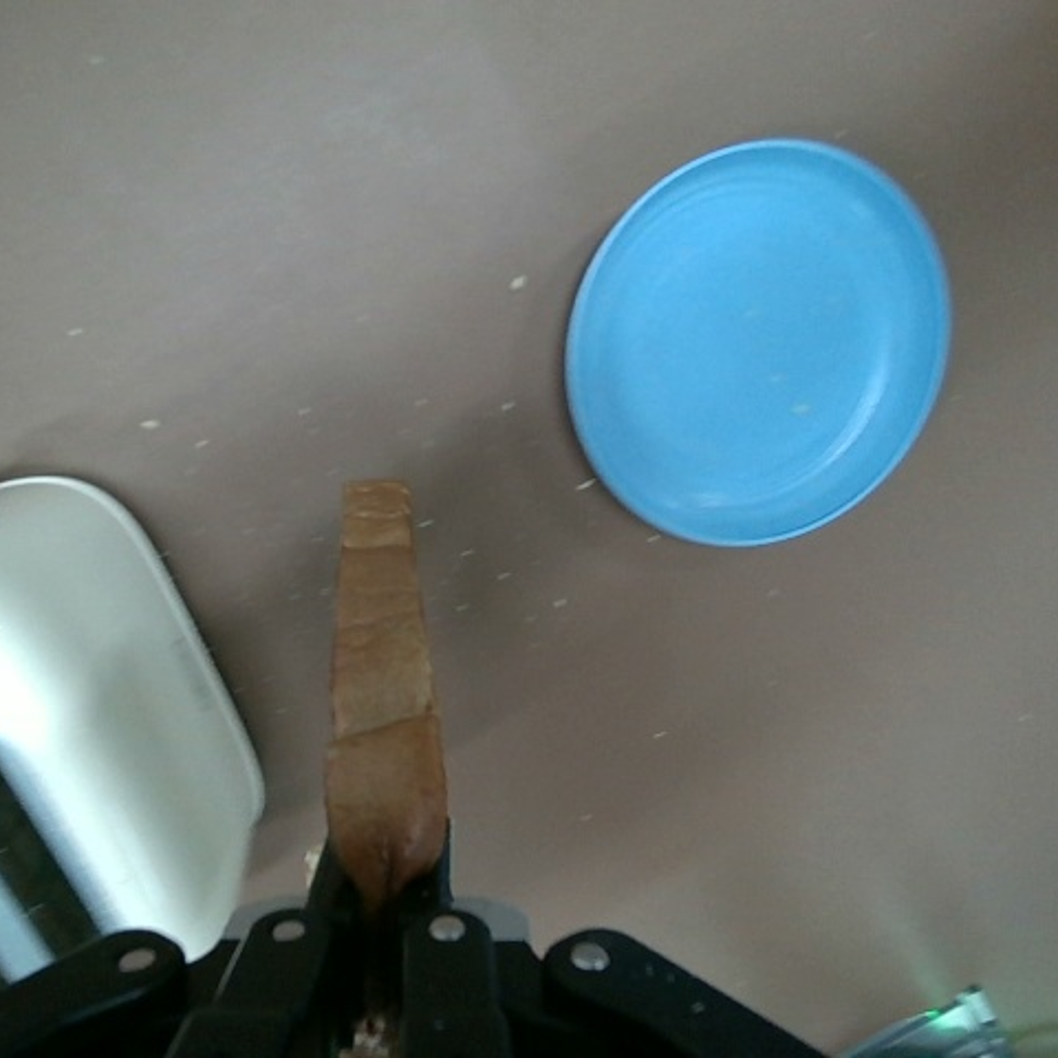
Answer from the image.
**What would you say the width of the blue plate is? Give it in inches.**
8.0

